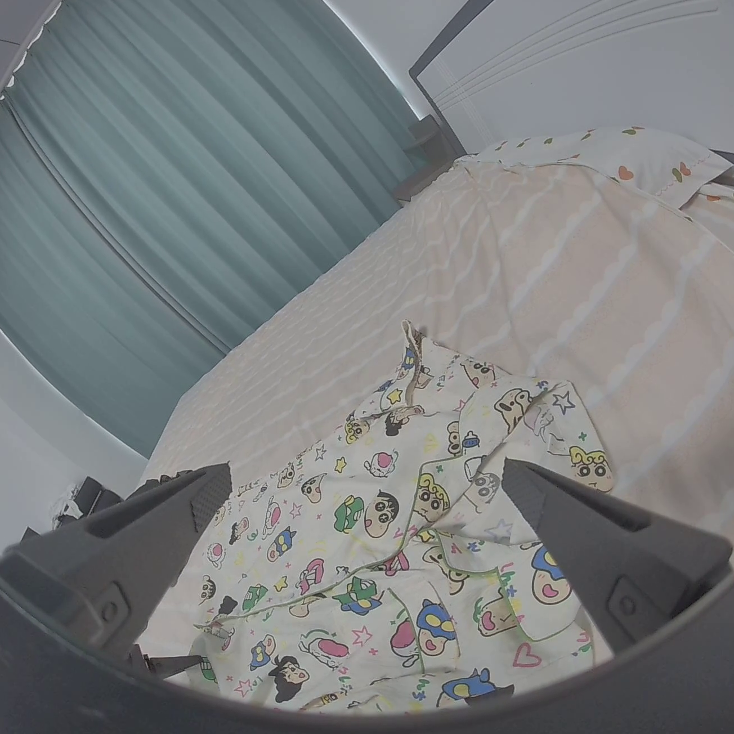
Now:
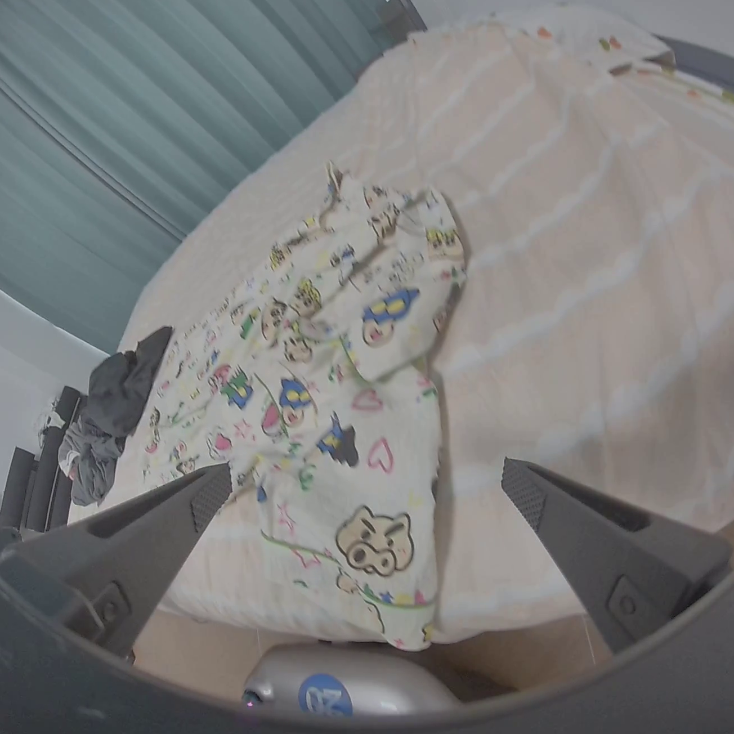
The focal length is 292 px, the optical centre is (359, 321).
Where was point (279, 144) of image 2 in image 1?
[324, 264]
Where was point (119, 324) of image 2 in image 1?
[150, 427]
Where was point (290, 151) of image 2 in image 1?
[337, 275]
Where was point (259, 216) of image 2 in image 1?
[315, 356]
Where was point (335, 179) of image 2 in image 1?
[414, 341]
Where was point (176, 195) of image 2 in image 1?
[218, 306]
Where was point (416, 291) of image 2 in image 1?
hidden
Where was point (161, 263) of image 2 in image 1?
[198, 369]
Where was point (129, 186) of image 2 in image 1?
[173, 293]
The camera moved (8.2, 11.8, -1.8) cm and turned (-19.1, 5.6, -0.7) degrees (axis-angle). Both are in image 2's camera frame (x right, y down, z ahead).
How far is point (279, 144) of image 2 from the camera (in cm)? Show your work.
In image 1: (324, 264)
Lens distortion: too large to triangulate
Depth ≈ 141.4 cm
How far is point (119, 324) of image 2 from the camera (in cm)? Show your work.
In image 1: (150, 427)
Lens distortion: too large to triangulate
Depth ≈ 202.3 cm
